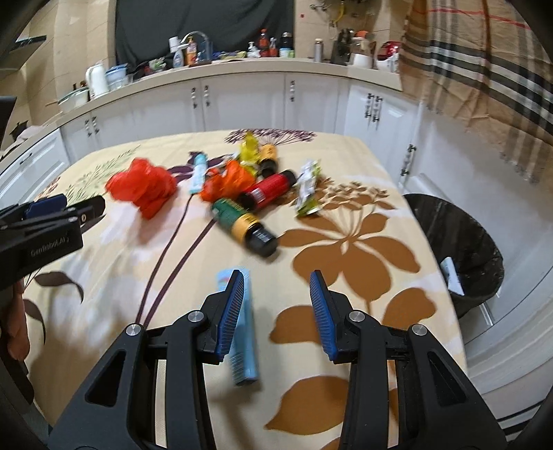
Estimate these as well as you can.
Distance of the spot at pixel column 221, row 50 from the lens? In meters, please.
1.184 meters

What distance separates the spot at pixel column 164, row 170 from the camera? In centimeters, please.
22.0 centimeters

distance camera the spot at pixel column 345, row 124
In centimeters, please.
110.7 centimeters

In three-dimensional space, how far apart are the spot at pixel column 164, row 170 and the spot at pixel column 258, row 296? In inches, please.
7.1 inches

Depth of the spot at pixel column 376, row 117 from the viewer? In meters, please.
0.759 meters

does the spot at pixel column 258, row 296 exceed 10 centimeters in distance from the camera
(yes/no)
yes

